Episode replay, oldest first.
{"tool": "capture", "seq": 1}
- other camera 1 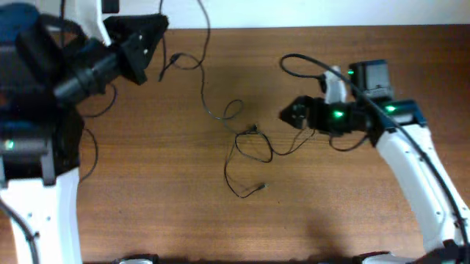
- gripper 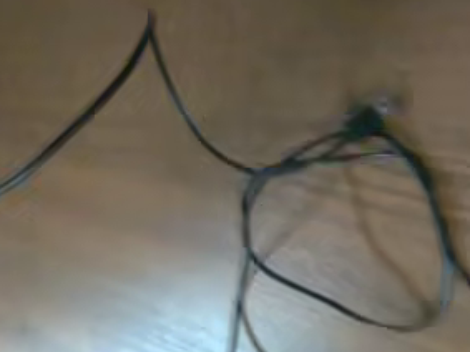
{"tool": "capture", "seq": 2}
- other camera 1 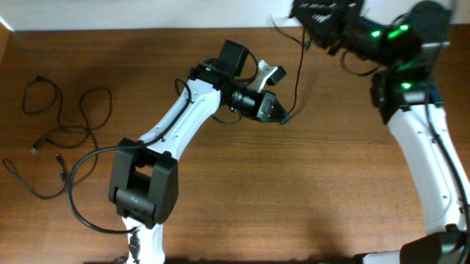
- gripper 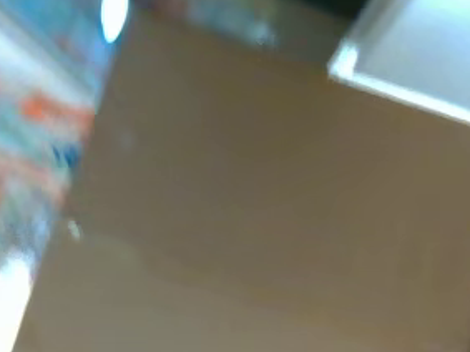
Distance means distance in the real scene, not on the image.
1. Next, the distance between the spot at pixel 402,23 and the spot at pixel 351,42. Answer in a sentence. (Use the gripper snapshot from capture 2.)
I get 5.5 inches.
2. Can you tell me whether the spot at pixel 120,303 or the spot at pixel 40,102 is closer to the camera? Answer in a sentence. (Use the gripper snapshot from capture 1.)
The spot at pixel 120,303 is the nearer one.
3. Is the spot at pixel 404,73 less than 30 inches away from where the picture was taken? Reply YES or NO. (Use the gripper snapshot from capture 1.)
YES.
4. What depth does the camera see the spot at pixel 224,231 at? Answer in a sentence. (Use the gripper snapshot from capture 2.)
It's about 37.5 inches away.
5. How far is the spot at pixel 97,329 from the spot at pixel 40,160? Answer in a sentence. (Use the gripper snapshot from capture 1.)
They're about 6.8 inches apart.
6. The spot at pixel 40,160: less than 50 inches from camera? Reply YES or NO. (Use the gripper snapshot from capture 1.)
YES.
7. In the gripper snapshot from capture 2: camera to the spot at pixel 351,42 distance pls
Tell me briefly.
Estimated at 34.3 inches.
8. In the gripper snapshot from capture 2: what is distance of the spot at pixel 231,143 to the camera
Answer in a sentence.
The camera is 38.1 inches from the spot at pixel 231,143.
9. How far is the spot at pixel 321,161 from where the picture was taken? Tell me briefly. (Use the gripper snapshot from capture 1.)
About 12.6 inches from the camera.
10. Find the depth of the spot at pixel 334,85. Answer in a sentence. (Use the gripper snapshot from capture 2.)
It's 38.7 inches away.
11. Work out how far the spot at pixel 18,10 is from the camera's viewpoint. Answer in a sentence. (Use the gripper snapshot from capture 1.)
I'd estimate 21.7 inches.
